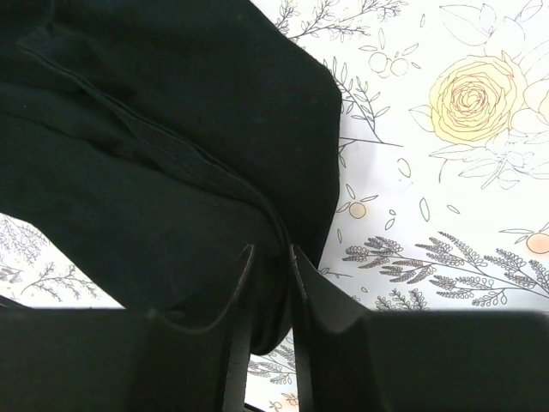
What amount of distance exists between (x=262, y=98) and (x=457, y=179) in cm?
10.8

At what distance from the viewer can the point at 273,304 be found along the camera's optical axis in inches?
7.42

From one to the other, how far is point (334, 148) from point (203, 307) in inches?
4.81

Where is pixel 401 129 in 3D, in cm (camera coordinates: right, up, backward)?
(6.4, 4.1, -17.0)

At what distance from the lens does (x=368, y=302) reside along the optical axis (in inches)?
7.85

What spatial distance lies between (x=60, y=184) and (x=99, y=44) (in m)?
0.096

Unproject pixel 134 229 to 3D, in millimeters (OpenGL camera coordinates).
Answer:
(-92, -13, -219)

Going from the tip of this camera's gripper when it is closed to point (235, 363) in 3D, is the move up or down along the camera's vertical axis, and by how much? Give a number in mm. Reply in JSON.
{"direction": "down", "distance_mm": 21}

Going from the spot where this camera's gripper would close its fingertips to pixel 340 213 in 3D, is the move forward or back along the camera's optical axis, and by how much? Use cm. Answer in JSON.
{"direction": "forward", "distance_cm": 4.2}

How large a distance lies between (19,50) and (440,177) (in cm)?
25.6

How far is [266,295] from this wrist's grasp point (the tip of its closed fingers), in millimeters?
50

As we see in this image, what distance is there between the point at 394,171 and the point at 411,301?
0.248ft

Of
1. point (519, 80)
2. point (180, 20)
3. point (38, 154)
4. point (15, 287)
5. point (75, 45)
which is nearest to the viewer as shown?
point (519, 80)

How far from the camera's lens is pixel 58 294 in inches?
11.41

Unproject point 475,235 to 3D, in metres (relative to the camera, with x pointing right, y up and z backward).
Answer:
(0.103, -0.013, -0.171)

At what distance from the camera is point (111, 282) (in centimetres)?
23.9

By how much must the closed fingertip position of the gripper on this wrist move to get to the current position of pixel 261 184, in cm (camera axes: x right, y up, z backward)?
(-0.6, 3.3, -4.1)

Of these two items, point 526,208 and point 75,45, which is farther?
point 75,45

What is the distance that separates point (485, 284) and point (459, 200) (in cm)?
4.8

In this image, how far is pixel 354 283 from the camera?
0.199 meters

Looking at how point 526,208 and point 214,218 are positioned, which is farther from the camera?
point 214,218

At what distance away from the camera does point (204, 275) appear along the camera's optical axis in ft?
0.708

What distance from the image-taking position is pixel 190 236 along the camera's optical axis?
0.209 meters

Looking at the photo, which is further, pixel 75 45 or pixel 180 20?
pixel 75 45

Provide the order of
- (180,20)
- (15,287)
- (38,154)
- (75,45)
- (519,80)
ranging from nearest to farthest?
(519,80) → (180,20) → (75,45) → (38,154) → (15,287)

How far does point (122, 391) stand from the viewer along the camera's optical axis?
0.108 ft

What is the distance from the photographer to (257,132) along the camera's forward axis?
0.606ft
